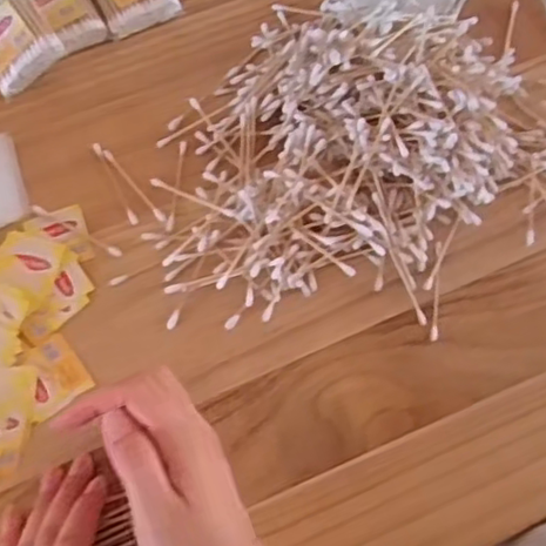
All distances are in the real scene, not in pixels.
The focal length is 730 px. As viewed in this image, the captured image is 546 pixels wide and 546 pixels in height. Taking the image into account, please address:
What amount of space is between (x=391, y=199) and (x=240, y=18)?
0.669ft

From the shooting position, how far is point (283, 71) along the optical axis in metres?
0.525

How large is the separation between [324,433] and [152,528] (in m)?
0.130

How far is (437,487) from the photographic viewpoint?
467 mm

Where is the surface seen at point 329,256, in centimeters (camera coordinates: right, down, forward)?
(3.8, -1.2, 49.0)

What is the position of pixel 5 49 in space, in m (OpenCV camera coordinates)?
(-0.196, -0.165, 0.545)

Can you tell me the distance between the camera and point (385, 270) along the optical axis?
0.502 metres

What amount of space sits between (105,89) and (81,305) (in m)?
0.167

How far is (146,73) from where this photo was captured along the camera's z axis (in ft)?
1.827

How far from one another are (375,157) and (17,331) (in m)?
0.258

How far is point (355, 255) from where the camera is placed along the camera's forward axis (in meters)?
0.502

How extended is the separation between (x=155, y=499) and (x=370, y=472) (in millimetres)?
147

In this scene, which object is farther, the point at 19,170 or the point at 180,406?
the point at 19,170

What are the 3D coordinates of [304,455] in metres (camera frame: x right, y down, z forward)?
(0.021, 0.111, 0.467)

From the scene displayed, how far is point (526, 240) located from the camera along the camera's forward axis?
20.19 inches

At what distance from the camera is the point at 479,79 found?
0.497m

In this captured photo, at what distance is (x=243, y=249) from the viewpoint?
495 mm

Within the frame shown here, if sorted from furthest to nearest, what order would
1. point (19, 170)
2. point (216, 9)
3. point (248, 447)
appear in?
1. point (216, 9)
2. point (19, 170)
3. point (248, 447)

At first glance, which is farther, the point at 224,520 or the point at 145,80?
the point at 145,80

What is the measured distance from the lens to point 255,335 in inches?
19.18

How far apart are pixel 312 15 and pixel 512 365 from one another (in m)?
0.316

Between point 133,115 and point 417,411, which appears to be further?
point 133,115

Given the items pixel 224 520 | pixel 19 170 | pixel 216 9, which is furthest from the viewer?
pixel 216 9
